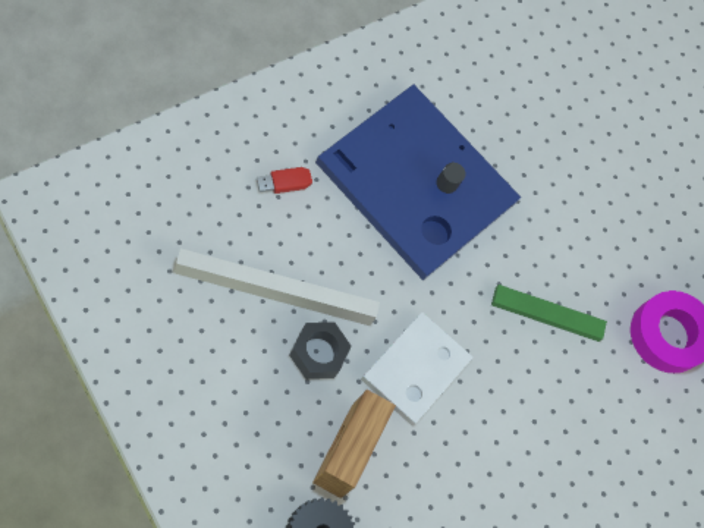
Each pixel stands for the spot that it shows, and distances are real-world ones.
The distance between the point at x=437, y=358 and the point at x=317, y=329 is 9.6 centimeters.
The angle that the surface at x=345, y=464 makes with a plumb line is 90 degrees.
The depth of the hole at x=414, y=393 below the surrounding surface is 0.5 centimeters.
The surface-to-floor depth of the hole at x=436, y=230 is 1.1 centimeters.
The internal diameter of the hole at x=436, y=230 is 2.5 centimeters.
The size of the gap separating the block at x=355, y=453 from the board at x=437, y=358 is 1.4 centimeters.
